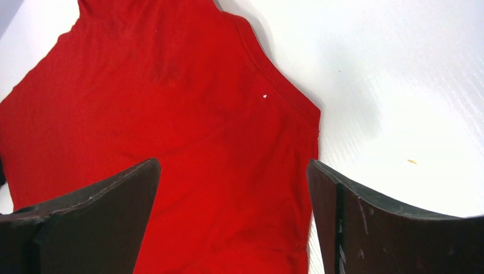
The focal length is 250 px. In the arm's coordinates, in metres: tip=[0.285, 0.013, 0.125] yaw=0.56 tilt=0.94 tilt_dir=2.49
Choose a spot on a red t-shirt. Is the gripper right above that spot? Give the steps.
Red t-shirt: pixel (157, 84)
Going straight down, the gripper lands at: (282, 151)
Error right in the picture ≈ -0.166 m
Error up in the picture ≈ 0.083 m
Picture right, in the arm's axes = (cos(yaw), sin(yaw)) = (cos(0.56), sin(0.56)) = (0.847, 0.531)
Picture up, in the arm's axes = (-sin(yaw), cos(yaw)) = (-0.531, 0.847)
Move = error right * picture right + error up * picture up = -0.166 * (0.847, 0.531) + 0.083 * (-0.531, 0.847) = (-0.185, -0.018) m
Target = tip + move = (0.285, 0.013) + (-0.185, -0.018) = (0.100, -0.005) m
Length of the move = sqrt((-0.185)^2 + (-0.018)^2) = 0.186 m
Lined up (within 0.02 m)? 0.186 >= 0.02, so no
